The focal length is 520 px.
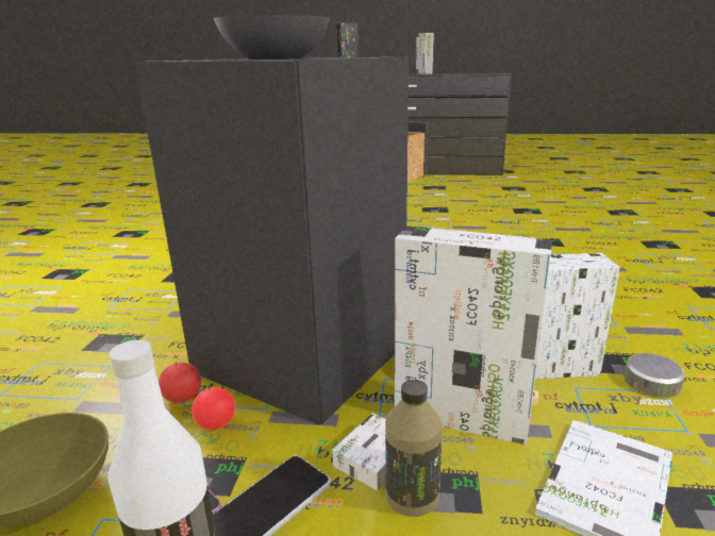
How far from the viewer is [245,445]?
745 mm

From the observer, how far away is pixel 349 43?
7.133ft

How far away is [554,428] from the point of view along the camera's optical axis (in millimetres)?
753

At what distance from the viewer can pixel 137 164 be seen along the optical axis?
2.668 meters

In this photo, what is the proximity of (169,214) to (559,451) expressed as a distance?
0.664 metres

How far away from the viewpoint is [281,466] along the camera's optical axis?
693mm

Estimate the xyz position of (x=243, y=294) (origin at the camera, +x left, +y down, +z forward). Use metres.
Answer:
(0.168, 0.038, 0.770)

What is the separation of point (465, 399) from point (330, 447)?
0.203 metres

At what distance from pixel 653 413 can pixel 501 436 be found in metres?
0.251

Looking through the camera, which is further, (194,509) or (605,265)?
(605,265)

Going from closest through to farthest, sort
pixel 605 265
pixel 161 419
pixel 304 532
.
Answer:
pixel 161 419
pixel 304 532
pixel 605 265

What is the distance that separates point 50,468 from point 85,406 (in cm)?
14.0

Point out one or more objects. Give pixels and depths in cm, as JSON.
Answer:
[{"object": "phone", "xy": [271, 500], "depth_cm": 64.1}, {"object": "bowl", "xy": [272, 34], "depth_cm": 67.9}, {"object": "bottle", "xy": [154, 456], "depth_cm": 42.8}, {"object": "box", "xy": [364, 452], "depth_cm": 67.9}]

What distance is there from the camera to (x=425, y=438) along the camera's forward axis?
57.7cm

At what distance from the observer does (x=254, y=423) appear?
30.99 inches

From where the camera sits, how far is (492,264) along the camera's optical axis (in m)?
0.642

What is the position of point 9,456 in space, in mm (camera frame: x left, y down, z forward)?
(461, 251, 704)
